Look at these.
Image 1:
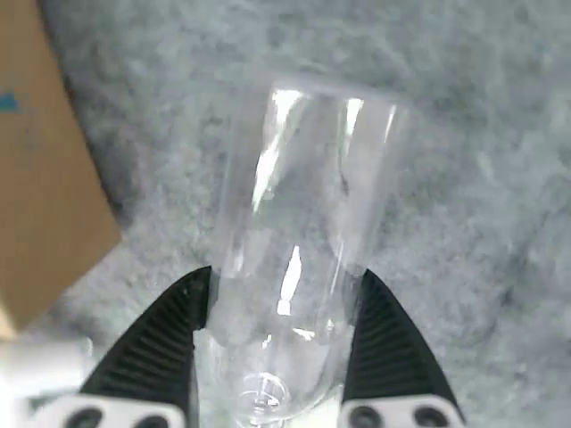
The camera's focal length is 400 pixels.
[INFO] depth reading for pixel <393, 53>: 119 mm
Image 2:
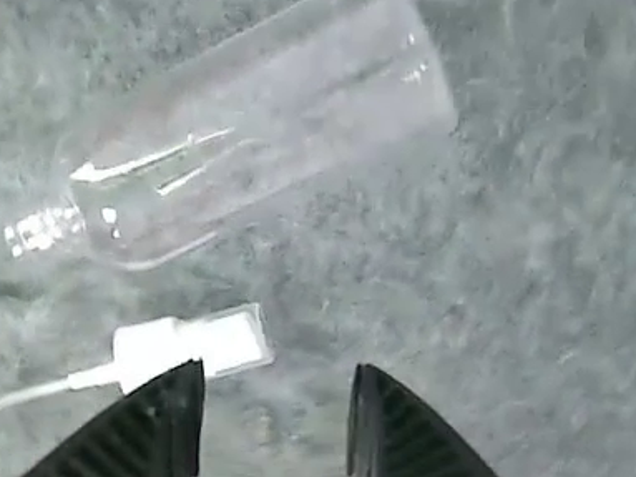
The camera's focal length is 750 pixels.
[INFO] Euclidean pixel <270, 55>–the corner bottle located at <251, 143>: 24 mm
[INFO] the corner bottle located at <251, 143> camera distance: 205 mm
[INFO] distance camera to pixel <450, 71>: 203 mm
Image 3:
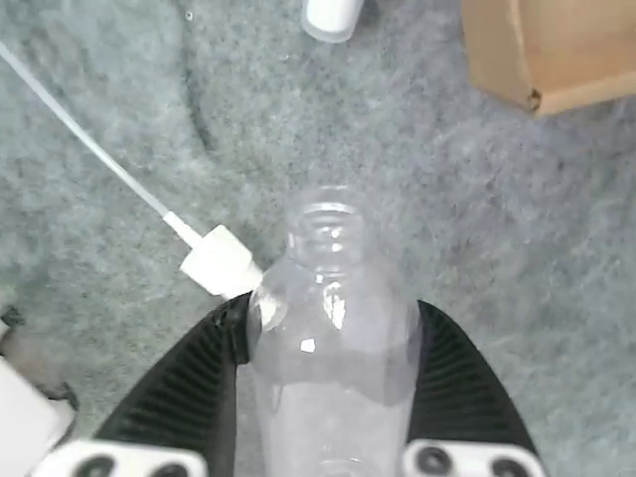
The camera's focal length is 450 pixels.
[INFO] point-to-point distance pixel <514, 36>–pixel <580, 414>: 199 mm
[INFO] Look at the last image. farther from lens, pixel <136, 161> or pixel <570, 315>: pixel <570, 315>
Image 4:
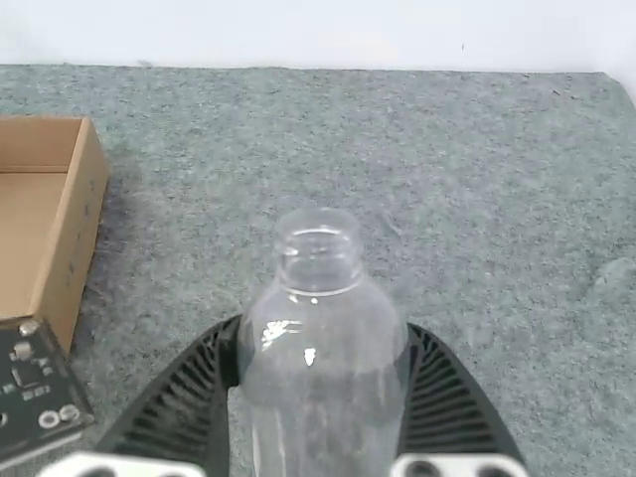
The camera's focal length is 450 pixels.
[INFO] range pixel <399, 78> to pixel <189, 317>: 345 mm
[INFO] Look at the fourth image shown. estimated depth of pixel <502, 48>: 507 mm
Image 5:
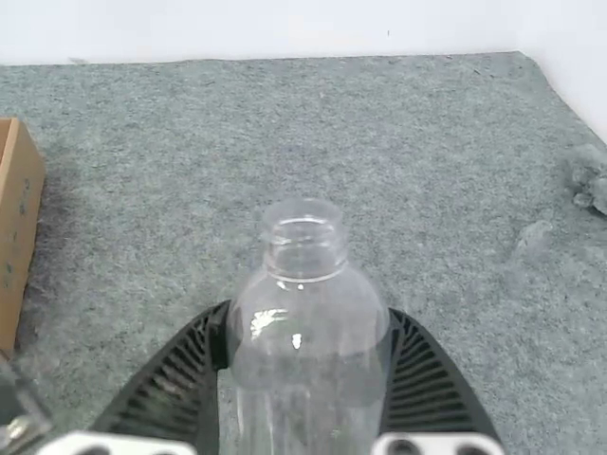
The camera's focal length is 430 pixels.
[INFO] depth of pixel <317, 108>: 436 mm
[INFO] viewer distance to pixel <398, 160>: 405 mm
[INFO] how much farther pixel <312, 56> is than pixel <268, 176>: 129 mm
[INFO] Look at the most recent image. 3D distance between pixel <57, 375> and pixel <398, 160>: 316 mm
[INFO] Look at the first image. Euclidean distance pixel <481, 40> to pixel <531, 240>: 65 mm
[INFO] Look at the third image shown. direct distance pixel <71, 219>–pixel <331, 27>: 126 mm
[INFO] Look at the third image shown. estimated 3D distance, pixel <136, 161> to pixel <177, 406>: 112 mm
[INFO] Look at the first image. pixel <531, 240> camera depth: 131 mm
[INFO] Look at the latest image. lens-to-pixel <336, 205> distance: 357 mm
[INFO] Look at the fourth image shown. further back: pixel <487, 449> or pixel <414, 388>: pixel <414, 388>
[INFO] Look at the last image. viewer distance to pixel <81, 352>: 253 mm
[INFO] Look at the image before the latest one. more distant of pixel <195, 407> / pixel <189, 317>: pixel <189, 317>
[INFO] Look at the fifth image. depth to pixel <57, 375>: 243 mm
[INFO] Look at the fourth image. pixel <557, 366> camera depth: 298 mm
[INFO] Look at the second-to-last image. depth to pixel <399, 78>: 488 mm
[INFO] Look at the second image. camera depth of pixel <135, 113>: 202 mm
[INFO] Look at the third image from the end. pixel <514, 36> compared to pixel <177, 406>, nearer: pixel <177, 406>
